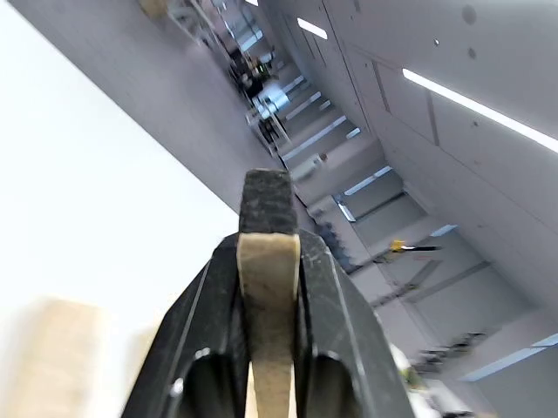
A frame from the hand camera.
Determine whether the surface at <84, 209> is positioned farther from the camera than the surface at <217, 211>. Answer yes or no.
No.
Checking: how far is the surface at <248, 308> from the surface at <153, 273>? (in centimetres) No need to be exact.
About 23 centimeters.
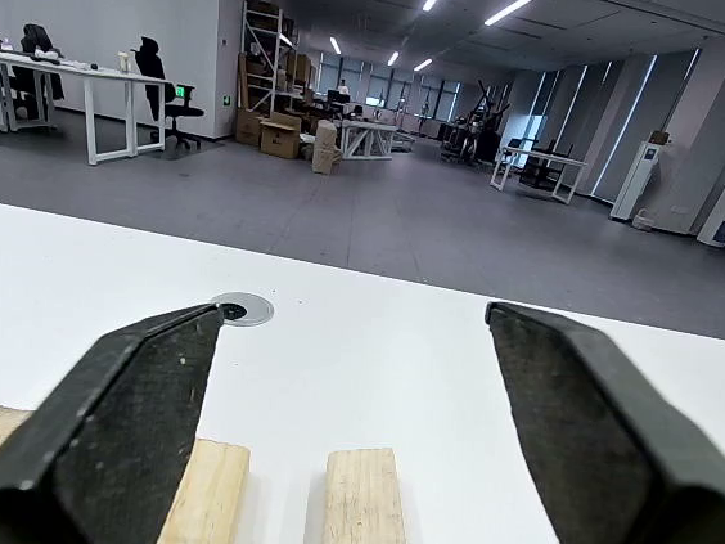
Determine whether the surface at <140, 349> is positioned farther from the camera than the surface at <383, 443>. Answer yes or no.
No.
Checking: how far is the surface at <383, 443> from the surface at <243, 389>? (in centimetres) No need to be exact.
About 10 centimeters.
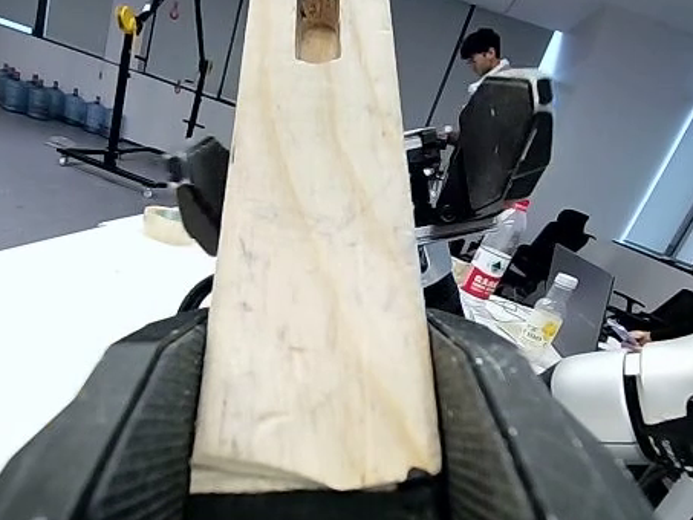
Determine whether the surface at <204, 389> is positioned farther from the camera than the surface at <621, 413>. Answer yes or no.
No.
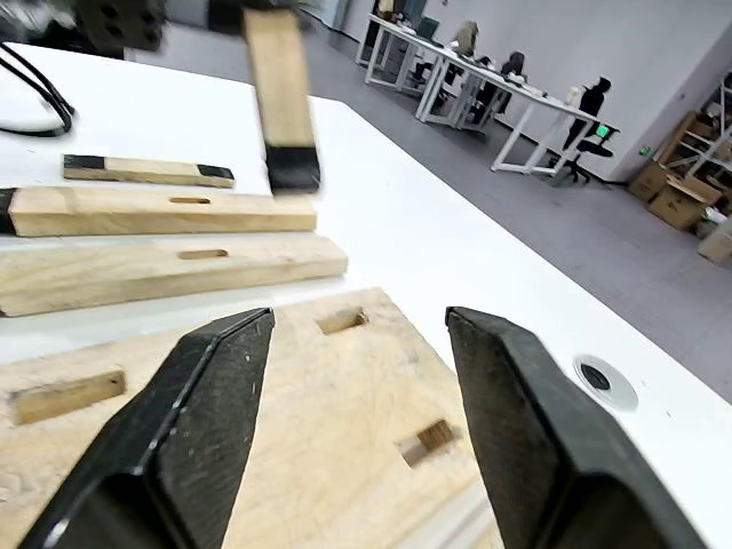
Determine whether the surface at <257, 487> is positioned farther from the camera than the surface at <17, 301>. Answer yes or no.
No.
